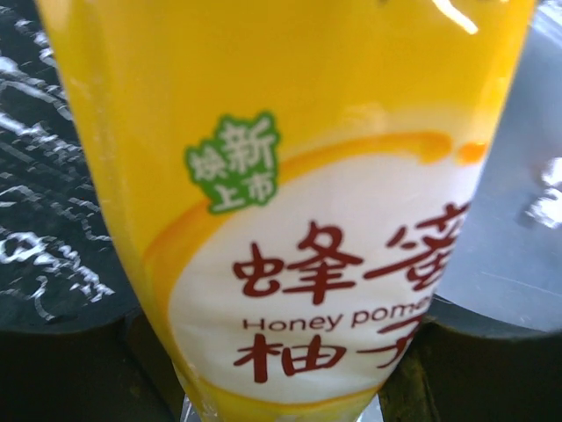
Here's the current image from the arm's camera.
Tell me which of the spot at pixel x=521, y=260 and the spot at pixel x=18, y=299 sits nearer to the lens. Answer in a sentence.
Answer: Comparing the spot at pixel x=521, y=260 and the spot at pixel x=18, y=299, the smaller distance from the camera belongs to the spot at pixel x=18, y=299.
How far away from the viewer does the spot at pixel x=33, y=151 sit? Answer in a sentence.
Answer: The spot at pixel x=33, y=151 is at a depth of 11.5 inches.
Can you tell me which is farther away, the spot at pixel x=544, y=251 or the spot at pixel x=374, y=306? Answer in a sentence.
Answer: When the spot at pixel x=544, y=251 and the spot at pixel x=374, y=306 are compared by camera distance, the farther is the spot at pixel x=544, y=251.
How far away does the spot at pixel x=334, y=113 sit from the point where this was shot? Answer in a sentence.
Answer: Measured from the camera, the spot at pixel x=334, y=113 is 1.9 inches away.
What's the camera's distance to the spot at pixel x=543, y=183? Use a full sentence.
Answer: The distance between the camera and the spot at pixel x=543, y=183 comes out to 20.1 inches.
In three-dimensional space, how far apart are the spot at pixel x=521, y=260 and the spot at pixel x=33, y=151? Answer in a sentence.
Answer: A string stretched from the spot at pixel x=521, y=260 to the spot at pixel x=33, y=151 would measure 23.1 inches.
